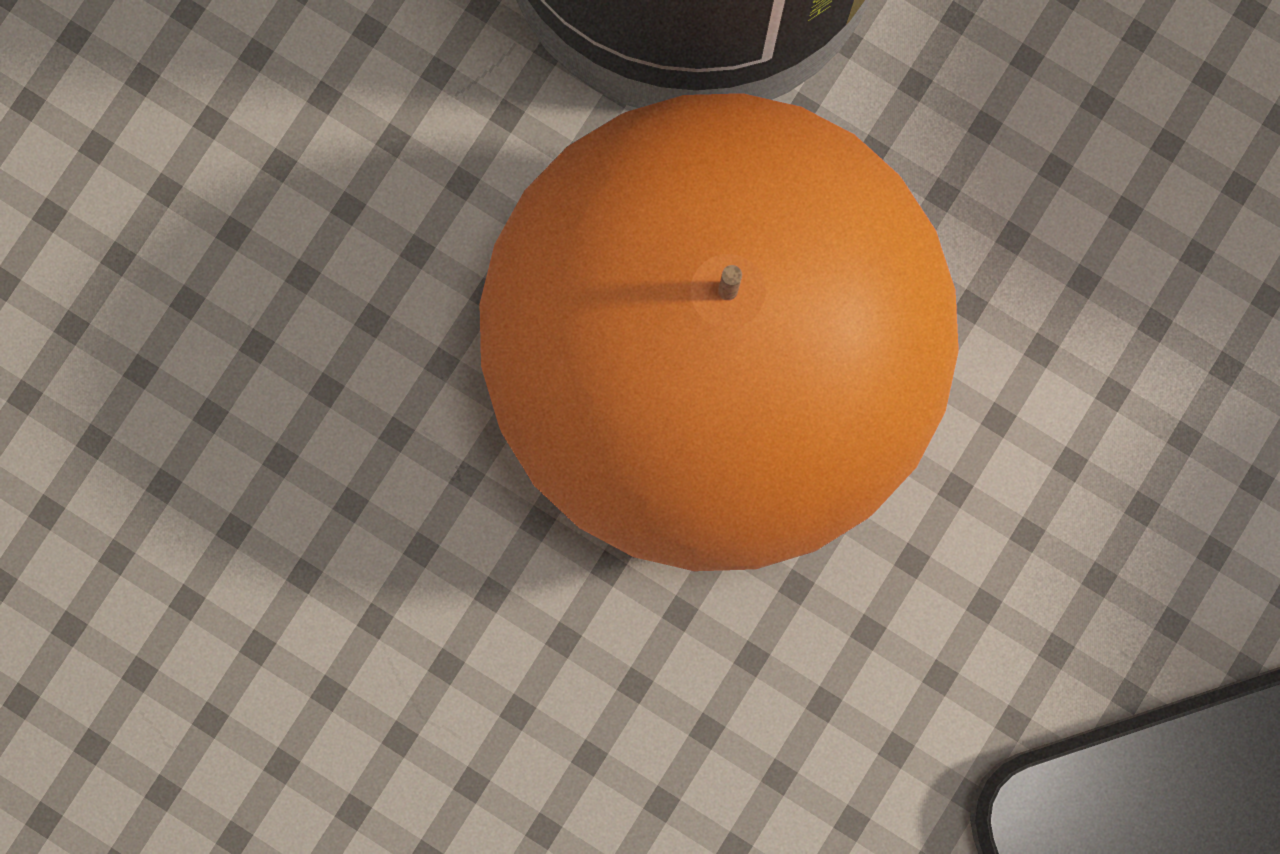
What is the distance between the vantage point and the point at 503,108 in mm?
351

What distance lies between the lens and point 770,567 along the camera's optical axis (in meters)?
0.341

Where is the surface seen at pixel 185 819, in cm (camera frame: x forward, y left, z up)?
(33.6, 6.8, -5.9)

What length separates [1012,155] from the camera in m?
0.350

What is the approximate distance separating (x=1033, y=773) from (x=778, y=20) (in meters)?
0.115

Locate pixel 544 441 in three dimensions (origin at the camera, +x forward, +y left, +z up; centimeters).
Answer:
(29.7, 1.3, -0.2)

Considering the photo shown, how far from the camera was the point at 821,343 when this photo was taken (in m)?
0.286

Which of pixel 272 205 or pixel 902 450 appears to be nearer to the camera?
pixel 902 450

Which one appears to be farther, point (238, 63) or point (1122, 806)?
point (238, 63)

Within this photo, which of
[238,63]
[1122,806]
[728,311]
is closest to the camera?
[728,311]

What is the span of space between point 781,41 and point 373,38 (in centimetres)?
7.0

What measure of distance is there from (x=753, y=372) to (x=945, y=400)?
1.41 inches

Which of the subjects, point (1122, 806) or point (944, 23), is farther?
point (944, 23)

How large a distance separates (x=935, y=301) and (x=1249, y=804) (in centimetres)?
9.3

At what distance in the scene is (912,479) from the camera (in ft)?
1.127

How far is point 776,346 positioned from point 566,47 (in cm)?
7.7

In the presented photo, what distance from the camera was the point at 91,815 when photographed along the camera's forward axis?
1.101 feet

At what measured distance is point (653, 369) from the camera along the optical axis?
0.285 meters

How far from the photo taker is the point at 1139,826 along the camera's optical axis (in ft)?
1.078

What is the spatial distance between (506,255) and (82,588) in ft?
0.295

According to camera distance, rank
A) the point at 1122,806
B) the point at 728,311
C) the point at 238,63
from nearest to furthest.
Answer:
1. the point at 728,311
2. the point at 1122,806
3. the point at 238,63

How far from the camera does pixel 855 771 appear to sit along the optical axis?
0.338 m

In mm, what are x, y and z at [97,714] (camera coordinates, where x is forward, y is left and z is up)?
(338, 82, -43)
